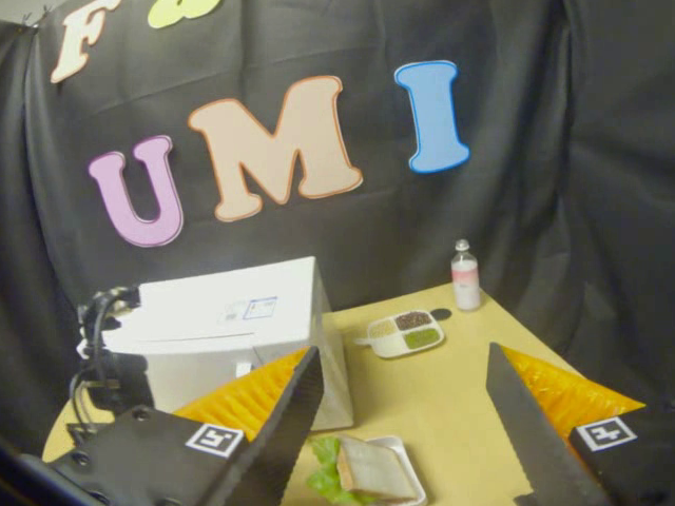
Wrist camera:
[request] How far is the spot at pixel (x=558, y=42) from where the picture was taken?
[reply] 595 millimetres
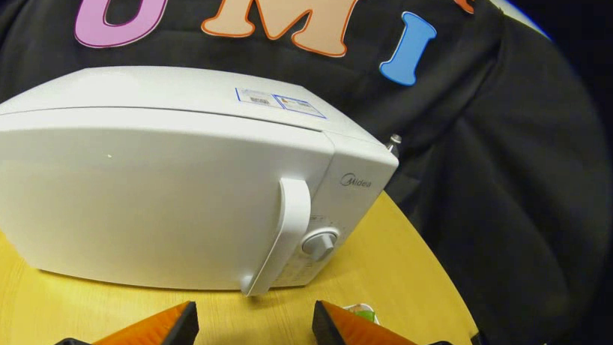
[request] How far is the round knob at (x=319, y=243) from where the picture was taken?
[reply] 228 millimetres
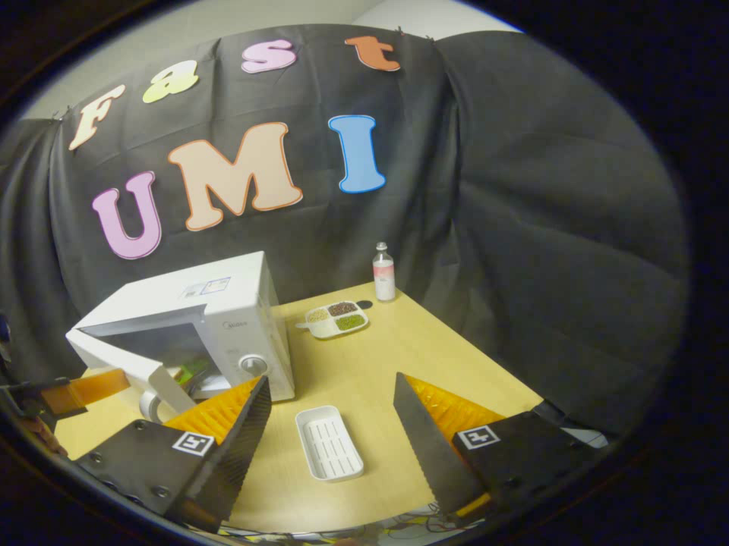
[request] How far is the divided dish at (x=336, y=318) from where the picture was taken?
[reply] 642 millimetres
